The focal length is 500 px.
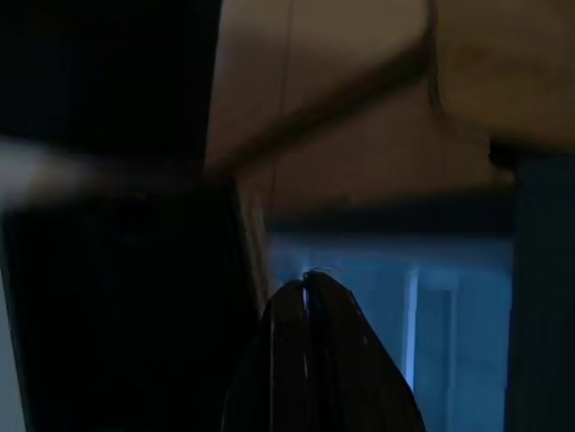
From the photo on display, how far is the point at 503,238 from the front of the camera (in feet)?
0.81

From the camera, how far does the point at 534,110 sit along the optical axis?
46.2cm

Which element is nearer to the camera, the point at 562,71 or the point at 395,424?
the point at 395,424

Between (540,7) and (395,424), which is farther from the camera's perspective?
(540,7)

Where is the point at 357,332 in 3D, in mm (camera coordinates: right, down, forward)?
(11, 19, 82)

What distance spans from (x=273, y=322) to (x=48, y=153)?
92.4cm

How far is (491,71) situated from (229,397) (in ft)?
1.40

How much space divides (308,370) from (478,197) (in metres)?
0.21

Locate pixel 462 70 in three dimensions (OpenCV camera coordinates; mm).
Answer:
(142, -120, 407)

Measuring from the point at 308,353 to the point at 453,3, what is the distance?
0.41 metres

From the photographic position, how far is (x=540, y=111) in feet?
1.53

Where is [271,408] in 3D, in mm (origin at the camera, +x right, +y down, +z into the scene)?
(-3, 28, 72)

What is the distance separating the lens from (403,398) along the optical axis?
0.241ft

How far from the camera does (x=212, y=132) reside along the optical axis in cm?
108.0

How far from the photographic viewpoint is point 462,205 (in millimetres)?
269

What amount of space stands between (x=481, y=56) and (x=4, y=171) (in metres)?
0.80

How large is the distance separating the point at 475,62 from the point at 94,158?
2.422ft

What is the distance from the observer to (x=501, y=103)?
43.4 cm

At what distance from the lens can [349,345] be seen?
7.8 cm

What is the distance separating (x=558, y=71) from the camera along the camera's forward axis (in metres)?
0.49
